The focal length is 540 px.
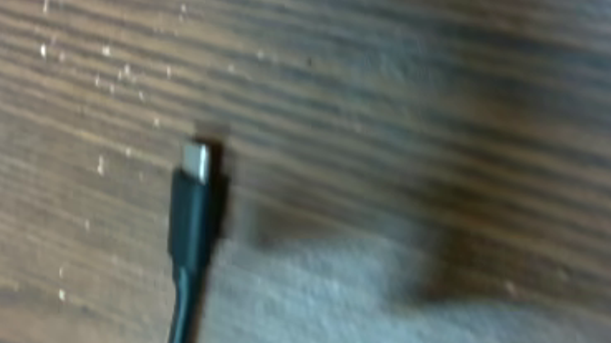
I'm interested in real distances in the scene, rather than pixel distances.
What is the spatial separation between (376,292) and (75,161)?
3.00 inches

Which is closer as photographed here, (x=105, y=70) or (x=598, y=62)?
(x=598, y=62)

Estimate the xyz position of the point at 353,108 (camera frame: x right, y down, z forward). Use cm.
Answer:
(0.9, -1.2, 10.5)

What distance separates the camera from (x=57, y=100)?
0.121m

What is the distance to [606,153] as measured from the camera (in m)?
0.096

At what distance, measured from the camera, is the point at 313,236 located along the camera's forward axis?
0.114 m

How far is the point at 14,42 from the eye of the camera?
0.120 metres

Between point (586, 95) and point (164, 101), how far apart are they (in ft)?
0.259

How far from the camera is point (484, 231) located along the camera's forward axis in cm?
10.4

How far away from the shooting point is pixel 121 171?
0.400 ft

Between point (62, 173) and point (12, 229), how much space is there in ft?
0.085

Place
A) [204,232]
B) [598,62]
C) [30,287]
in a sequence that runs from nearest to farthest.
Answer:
[598,62]
[204,232]
[30,287]

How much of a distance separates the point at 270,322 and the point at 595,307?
6.5 cm

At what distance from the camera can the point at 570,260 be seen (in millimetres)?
102

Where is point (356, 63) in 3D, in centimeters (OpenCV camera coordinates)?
(0.9, -2.0, 10.2)

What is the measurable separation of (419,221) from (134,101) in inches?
2.56

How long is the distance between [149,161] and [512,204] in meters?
0.075

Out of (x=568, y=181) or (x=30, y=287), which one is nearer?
(x=568, y=181)

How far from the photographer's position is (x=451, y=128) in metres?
0.101

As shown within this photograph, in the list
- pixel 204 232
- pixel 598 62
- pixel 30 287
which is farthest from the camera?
pixel 30 287

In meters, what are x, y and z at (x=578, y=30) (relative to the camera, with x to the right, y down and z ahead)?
(0.043, -0.022, 0.092)

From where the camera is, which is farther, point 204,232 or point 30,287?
point 30,287

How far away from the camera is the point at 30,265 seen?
13.8 cm
